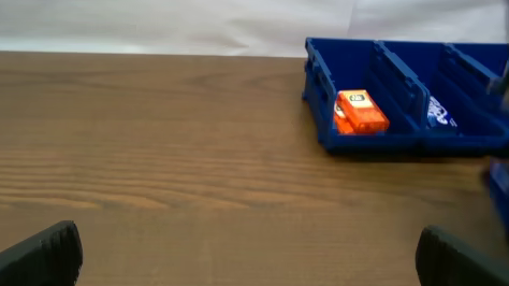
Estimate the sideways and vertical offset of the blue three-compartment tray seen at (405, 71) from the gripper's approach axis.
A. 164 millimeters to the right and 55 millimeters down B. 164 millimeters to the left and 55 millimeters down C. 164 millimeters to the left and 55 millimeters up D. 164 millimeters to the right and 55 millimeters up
A.
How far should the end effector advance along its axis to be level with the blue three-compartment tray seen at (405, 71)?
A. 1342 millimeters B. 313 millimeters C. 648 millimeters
B.
